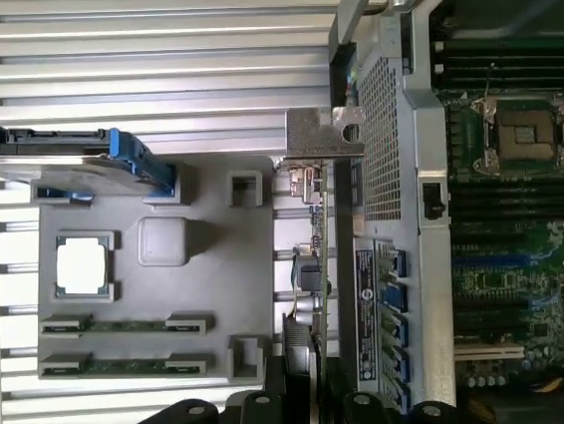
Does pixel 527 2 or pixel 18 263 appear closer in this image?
pixel 527 2

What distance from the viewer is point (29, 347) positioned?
361 millimetres

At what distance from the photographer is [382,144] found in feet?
0.90

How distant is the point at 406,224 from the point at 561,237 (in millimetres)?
239

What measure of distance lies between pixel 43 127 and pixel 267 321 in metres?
0.28

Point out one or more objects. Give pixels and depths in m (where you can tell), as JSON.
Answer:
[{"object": "gpu", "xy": [316, 274]}, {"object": "tray", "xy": [202, 304], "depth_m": 0.365}]

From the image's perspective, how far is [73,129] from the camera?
1.222 ft

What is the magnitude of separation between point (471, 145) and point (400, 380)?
233 mm

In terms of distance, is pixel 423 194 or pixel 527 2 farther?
pixel 527 2

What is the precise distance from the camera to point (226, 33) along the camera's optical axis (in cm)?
38.3

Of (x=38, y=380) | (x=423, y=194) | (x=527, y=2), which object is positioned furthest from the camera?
(x=38, y=380)

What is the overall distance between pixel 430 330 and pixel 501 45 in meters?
0.30

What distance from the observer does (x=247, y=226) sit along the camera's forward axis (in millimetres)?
371

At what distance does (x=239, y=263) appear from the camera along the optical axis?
0.37 m

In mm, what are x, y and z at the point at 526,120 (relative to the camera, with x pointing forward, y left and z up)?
(371, -229, 86)

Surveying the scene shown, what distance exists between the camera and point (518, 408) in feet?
1.03

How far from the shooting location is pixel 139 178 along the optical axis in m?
0.27

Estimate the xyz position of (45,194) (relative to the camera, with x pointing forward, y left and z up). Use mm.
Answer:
(328, 203, 15)
